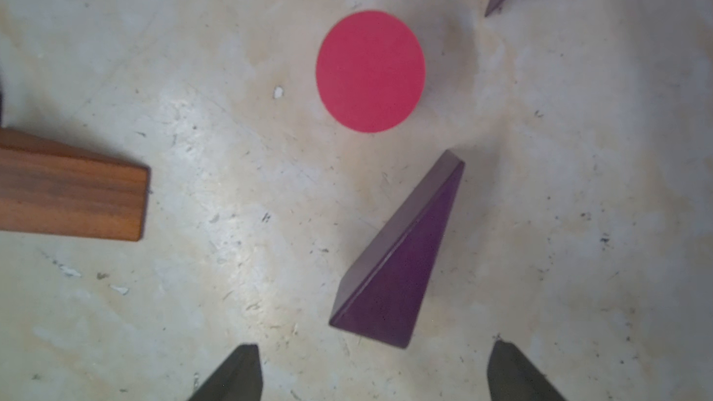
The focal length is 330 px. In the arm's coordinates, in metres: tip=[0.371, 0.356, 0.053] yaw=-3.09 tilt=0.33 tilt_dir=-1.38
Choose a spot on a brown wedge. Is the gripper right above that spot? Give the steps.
Brown wedge: pixel (32, 183)
Where the gripper would land: (381, 322)
Offset right in the picture ≈ -0.127 m
Offset up in the picture ≈ 0.040 m
Picture right, in the arm's axes = (cos(yaw), sin(yaw)) = (cos(-3.09), sin(-3.09)) = (-0.999, -0.052)
Picture up, in the arm's axes = (-sin(yaw), cos(yaw)) = (0.052, -0.999)
Move = offset right × picture right + offset up × picture up = -0.127 × (-0.999, -0.052) + 0.040 × (0.052, -0.999) = (0.129, -0.033) m
Target = tip + move = (0.371, 0.356) + (0.129, -0.033) = (0.500, 0.323) m
Length of the move = √(0.129² + (-0.033)²) = 0.133 m
Lined up (within 0.02 m)? 0.133 ≥ 0.02, so no
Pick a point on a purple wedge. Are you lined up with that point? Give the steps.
Purple wedge: pixel (399, 254)
Where the gripper would land: (381, 322)
Offset right in the picture ≈ 0.005 m
Offset up in the picture ≈ 0.023 m
Picture right, in the arm's axes = (cos(yaw), sin(yaw)) = (cos(-3.09), sin(-3.09)) = (-0.999, -0.052)
Picture up, in the arm's axes = (-sin(yaw), cos(yaw)) = (0.052, -0.999)
Move = offset right × picture right + offset up × picture up = 0.005 × (-0.999, -0.052) + 0.023 × (0.052, -0.999) = (-0.004, -0.023) m
Target = tip + move = (0.371, 0.356) + (-0.004, -0.023) = (0.367, 0.333) m
Length of the move = √((-0.004)² + (-0.023)²) = 0.023 m
Lined up (within 0.02 m)? 0.023 ≥ 0.02, so no
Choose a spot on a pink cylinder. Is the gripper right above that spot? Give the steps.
Pink cylinder: pixel (370, 71)
Where the gripper would land: (381, 322)
Offset right in the picture ≈ -0.004 m
Offset up in the picture ≈ 0.074 m
Picture right, in the arm's axes = (cos(yaw), sin(yaw)) = (cos(-3.09), sin(-3.09)) = (-0.999, -0.052)
Picture up, in the arm's axes = (-sin(yaw), cos(yaw)) = (0.052, -0.999)
Move = offset right × picture right + offset up × picture up = -0.004 × (-0.999, -0.052) + 0.074 × (0.052, -0.999) = (0.008, -0.074) m
Target = tip + move = (0.371, 0.356) + (0.008, -0.074) = (0.379, 0.282) m
Length of the move = √(0.008² + (-0.074)²) = 0.074 m
Lined up (within 0.02 m)? 0.074 ≥ 0.02, so no
